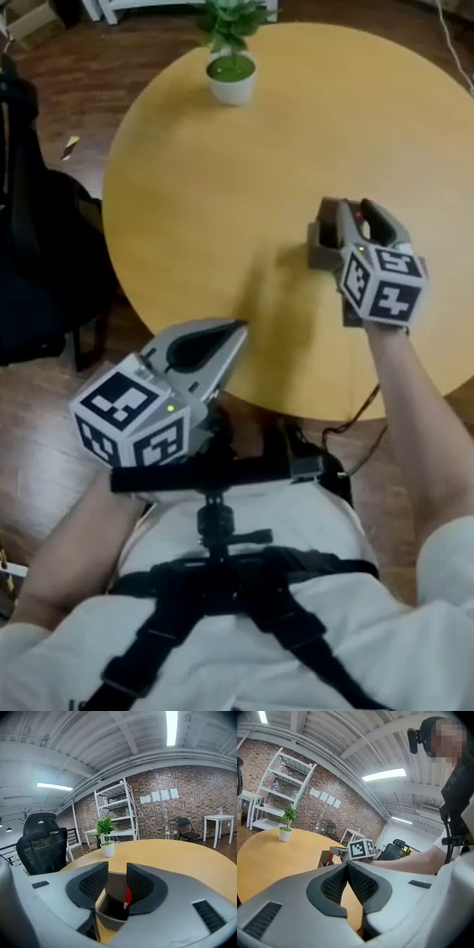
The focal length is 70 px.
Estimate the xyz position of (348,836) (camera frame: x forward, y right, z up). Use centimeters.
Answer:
(324.5, -33.2, -33.8)

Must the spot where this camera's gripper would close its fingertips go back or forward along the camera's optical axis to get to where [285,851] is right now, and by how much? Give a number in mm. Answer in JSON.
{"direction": "forward", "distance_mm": 192}

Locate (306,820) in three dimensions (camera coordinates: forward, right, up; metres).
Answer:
(1.876, -1.511, 0.273)

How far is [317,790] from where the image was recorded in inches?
69.17

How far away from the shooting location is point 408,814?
3.051 meters

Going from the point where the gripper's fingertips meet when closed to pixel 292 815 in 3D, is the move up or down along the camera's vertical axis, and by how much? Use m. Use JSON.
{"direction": "up", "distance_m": 0.152}

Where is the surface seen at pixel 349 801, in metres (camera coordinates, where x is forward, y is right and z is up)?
(2.648, -0.232, 1.093)

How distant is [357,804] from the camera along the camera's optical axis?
297.6 cm

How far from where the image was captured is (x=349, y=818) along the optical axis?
2946mm

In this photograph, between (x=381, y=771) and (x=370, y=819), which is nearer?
(x=381, y=771)

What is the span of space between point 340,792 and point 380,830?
405.9cm

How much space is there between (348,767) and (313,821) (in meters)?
2.000

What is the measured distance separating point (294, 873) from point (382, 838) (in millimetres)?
5102

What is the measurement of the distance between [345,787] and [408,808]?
2.735 meters

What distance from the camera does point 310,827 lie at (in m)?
2.023

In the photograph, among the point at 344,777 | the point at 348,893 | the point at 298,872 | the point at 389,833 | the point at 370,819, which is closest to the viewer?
the point at 298,872

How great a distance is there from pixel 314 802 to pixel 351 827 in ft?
6.213

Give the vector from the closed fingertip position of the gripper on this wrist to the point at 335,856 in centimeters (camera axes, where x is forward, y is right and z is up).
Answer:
(48.2, -17.2, -19.5)

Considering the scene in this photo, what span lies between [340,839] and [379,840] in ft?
10.220

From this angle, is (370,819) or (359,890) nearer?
(359,890)

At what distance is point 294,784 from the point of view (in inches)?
50.02

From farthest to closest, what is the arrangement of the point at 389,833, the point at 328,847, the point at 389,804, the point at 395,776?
the point at 389,833, the point at 389,804, the point at 395,776, the point at 328,847

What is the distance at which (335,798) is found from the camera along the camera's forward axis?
224.4 cm

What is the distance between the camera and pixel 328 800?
6.929ft

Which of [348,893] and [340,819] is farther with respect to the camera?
[340,819]

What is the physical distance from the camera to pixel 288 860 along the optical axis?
0.266m

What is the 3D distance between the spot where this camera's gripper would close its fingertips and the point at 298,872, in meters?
0.351
